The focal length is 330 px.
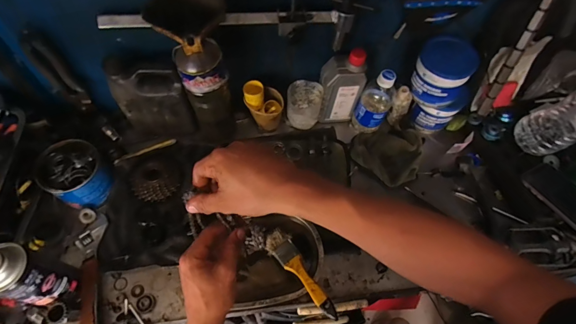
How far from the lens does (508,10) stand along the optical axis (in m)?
0.568

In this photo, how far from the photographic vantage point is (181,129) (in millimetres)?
686

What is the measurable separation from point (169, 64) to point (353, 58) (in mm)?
324

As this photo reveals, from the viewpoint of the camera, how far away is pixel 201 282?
39.5 cm

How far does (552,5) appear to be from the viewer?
51.0 centimetres

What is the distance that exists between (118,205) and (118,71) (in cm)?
24.9

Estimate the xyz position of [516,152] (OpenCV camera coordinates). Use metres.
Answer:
(0.465, -0.019, 0.673)

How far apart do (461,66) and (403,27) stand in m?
0.129

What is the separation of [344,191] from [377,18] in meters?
0.350

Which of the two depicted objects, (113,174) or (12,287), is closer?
(12,287)

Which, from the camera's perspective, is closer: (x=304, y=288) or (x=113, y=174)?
(x=304, y=288)

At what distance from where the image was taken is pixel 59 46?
0.541 meters

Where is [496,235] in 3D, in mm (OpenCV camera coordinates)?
(383, 136, 608)

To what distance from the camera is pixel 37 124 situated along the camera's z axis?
26.55 inches

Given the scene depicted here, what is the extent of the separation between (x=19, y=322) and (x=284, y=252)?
1.437 feet

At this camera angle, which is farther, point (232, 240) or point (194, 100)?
point (194, 100)

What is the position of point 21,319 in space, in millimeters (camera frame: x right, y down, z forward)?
(-435, 256, 539)

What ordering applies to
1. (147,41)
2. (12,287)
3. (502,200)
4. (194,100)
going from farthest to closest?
(502,200), (194,100), (147,41), (12,287)

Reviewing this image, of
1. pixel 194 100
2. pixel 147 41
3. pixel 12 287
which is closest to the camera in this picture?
pixel 12 287

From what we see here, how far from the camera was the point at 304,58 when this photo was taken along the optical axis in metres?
0.638

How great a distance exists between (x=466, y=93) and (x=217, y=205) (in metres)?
0.588

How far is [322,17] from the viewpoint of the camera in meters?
0.542

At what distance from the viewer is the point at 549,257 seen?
0.579m
